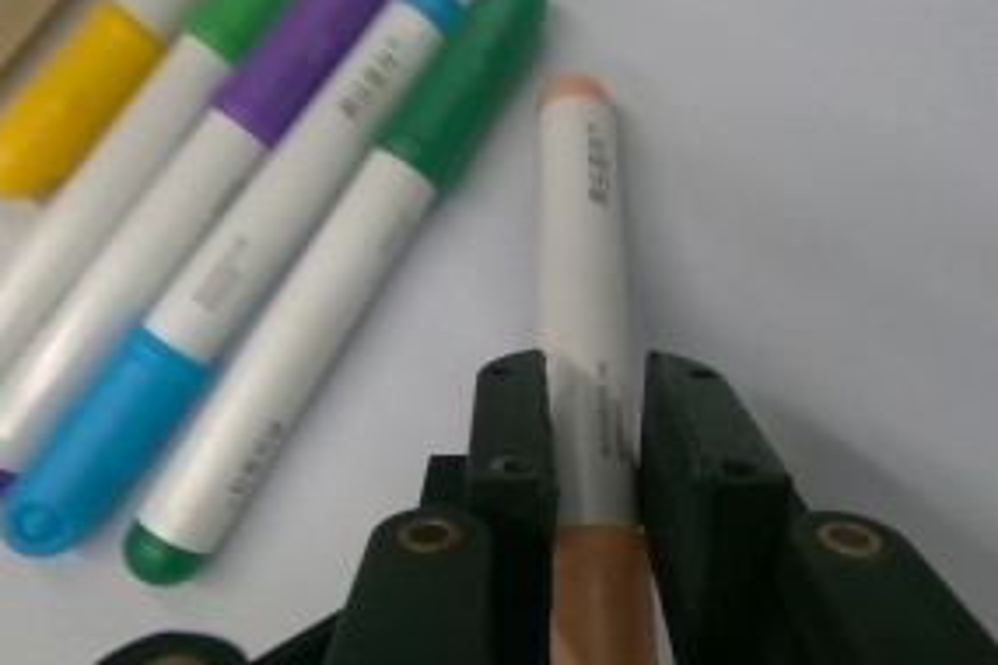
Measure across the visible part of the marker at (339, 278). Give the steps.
Physical span ≈ 1.4 cm
Edge pixels: (303, 255), (368, 296)
Span in the image = √((368 - 303)² + (296 - 255)²) = 77 px
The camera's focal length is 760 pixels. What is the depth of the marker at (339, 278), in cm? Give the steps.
Distance from the camera = focal length × physical span / span in the image = 760 × 1.4 / 77 = 13.8 cm
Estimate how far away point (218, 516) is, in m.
0.143
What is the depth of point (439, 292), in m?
0.154
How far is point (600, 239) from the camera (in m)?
0.124
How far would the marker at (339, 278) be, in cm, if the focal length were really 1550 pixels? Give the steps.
Distance from the camera = focal length × physical span / span in the image = 1550 × 1.4 / 77 = 28.2 cm
